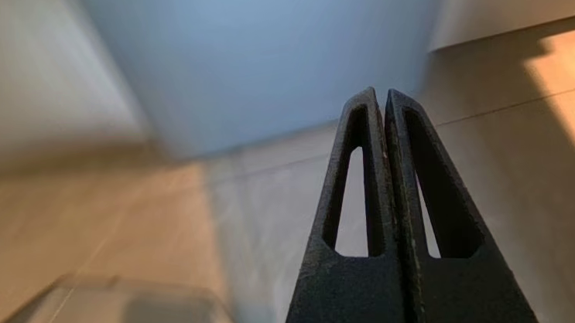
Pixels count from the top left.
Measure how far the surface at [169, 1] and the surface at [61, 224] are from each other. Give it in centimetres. 66.2
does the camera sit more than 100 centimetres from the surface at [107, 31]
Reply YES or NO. NO
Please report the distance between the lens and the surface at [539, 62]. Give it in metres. 1.305
